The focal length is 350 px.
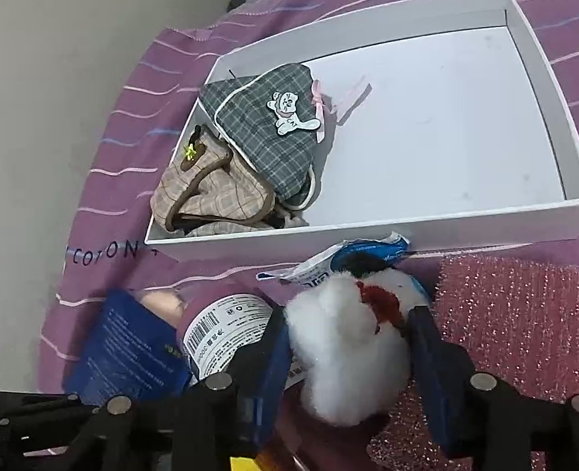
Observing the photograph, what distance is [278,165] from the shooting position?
7.88 inches

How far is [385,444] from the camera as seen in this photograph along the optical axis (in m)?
0.096

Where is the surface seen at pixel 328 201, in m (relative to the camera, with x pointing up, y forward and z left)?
(0.021, 0.211, -0.024)

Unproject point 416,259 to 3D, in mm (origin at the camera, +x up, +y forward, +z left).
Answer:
(-12, 162, -62)

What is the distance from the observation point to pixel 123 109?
0.368m

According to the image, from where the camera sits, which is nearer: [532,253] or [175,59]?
[532,253]

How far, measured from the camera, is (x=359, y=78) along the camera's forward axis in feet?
0.809

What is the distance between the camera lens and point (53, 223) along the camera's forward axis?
0.420 meters

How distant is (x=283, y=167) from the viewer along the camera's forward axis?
20.0cm

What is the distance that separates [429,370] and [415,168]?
0.447ft

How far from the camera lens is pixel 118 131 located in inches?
13.96

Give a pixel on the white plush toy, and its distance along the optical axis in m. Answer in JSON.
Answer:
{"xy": [351, 349], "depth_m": 0.103}

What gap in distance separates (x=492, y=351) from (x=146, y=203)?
263 mm

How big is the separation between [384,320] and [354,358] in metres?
0.016

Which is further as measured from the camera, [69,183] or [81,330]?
[69,183]

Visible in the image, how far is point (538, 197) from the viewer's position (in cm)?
14.3

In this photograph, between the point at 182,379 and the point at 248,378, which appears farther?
the point at 182,379

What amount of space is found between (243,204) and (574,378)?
177 mm
